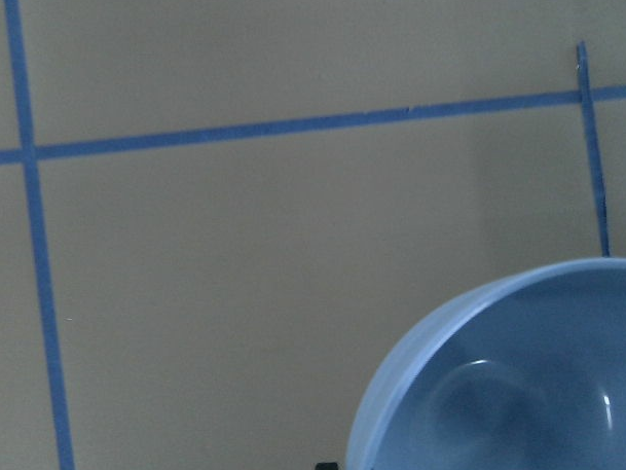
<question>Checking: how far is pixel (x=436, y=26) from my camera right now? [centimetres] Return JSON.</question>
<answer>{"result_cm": 32.8}</answer>
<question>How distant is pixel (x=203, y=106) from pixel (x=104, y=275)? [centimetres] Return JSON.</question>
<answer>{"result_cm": 12.6}</answer>
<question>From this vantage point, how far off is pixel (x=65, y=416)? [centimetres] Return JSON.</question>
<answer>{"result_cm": 30.1}</answer>
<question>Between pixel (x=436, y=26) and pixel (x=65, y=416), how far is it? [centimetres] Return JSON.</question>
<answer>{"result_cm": 35.5}</answer>
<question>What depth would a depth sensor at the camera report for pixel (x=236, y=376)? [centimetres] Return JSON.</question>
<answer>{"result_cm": 31.0}</answer>
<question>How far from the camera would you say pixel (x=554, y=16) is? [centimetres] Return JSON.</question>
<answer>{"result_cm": 33.5}</answer>
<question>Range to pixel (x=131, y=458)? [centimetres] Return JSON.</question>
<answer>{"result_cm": 30.2}</answer>
